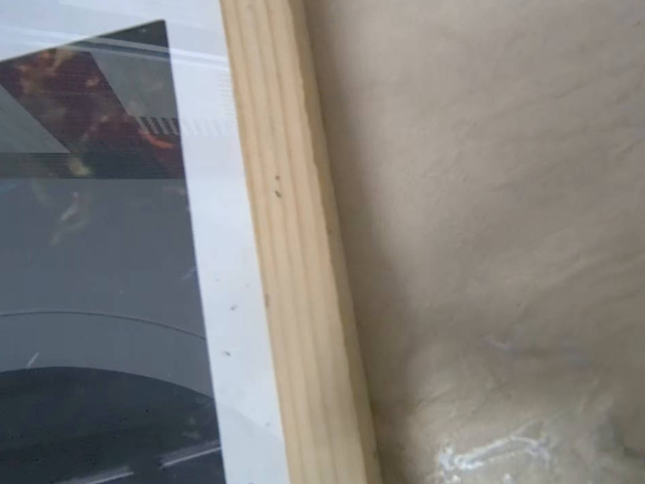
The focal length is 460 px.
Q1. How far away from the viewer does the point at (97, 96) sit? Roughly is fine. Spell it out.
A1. one hundred seventy millimetres

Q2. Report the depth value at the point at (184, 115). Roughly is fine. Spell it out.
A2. one hundred fifty-eight millimetres

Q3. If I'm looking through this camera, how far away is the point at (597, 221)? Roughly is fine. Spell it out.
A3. one hundred one millimetres

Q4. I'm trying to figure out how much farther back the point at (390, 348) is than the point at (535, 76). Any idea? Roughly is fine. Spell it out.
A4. twenty-one millimetres

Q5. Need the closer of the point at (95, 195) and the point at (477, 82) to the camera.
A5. the point at (477, 82)

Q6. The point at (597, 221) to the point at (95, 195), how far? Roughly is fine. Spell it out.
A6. one hundred fifty-two millimetres

